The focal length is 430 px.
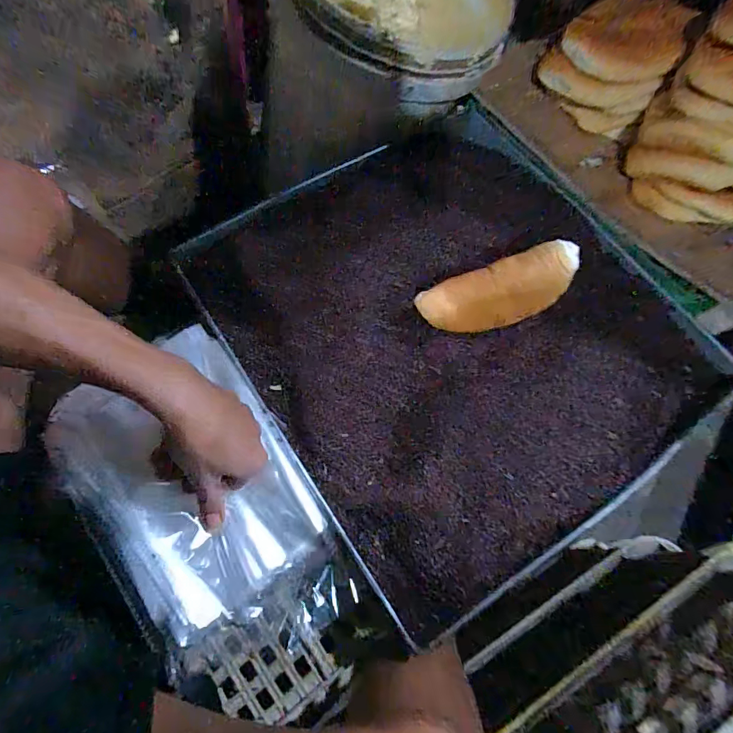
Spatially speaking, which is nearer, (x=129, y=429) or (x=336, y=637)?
(x=129, y=429)

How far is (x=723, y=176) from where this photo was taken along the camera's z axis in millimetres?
489

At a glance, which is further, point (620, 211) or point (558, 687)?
point (620, 211)

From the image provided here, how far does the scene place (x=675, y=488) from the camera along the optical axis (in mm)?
741

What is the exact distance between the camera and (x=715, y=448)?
73.2cm

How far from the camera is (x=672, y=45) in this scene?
493mm

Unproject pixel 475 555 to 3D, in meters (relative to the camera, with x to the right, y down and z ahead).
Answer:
(0.096, 0.172, 0.403)

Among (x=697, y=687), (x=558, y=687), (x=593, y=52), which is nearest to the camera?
(x=697, y=687)

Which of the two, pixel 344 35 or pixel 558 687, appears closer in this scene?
pixel 558 687

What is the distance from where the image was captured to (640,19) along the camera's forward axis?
49.4 cm

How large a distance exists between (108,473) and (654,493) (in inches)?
31.49

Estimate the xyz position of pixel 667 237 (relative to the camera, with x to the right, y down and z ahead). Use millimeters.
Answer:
(345, -149, 535)

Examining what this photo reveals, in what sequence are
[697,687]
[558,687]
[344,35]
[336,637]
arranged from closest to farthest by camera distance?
[697,687] < [558,687] < [336,637] < [344,35]

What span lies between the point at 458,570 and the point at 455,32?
0.799 m

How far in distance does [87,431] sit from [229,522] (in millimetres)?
143

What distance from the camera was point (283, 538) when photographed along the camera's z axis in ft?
1.259

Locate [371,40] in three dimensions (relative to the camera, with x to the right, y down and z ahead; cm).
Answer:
(0.3, -34.8, 46.2)

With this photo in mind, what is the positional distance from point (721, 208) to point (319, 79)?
48.2 cm

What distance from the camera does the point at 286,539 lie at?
38.4 centimetres

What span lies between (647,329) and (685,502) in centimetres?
39.2

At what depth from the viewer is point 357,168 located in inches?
24.33

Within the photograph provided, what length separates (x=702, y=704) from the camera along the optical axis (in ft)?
0.969

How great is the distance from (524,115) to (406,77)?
0.183 m
